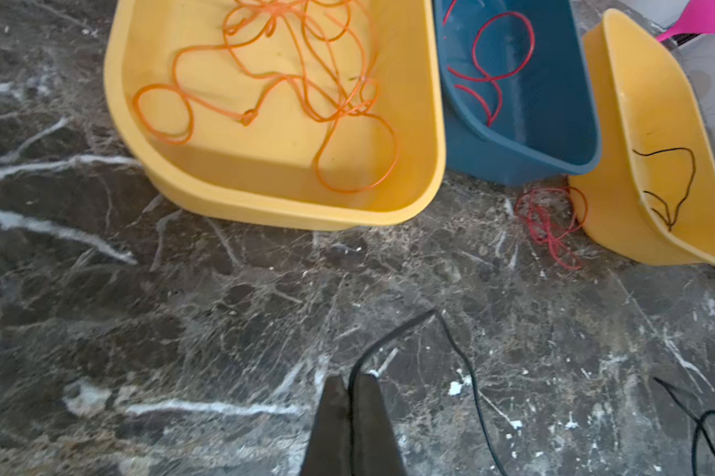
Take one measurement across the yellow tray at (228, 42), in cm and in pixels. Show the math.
Physical span ≈ 17.3 cm
Endpoints: (109, 42), (434, 42)
Apparent span = 434 − 109 = 325 px
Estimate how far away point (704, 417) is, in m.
0.357
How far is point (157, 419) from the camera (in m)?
0.167
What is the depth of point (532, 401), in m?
0.268
